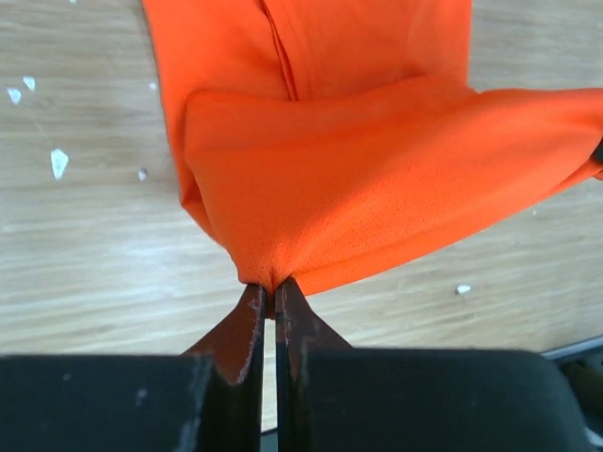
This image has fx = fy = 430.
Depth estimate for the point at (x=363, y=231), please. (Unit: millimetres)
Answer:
161 millimetres.
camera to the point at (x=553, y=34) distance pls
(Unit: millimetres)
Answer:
378 millimetres.
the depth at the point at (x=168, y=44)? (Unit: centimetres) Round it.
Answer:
24 centimetres.
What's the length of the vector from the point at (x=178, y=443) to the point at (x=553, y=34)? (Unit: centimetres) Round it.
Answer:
45 centimetres.
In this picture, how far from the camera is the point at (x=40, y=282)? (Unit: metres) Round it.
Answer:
0.25 metres.
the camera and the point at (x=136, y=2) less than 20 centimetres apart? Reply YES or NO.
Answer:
NO.
